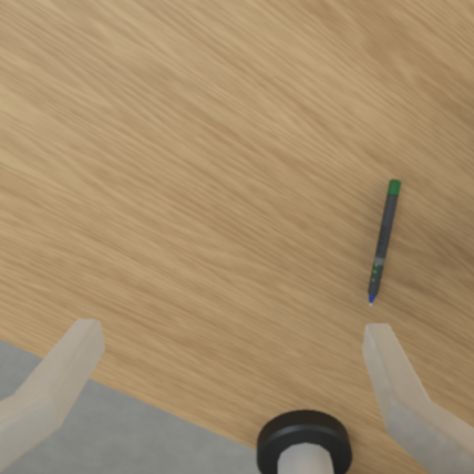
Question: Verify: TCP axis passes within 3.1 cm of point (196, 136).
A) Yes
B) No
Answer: B

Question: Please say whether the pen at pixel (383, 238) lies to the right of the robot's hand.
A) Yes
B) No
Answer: A

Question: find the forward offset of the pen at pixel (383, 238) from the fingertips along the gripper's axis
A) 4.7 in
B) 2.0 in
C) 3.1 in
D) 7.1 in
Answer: D

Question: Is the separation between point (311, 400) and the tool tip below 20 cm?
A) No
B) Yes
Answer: A

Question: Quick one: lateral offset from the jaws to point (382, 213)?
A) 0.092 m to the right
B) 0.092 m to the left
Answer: A

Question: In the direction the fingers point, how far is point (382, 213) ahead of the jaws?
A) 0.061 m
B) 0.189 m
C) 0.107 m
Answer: B

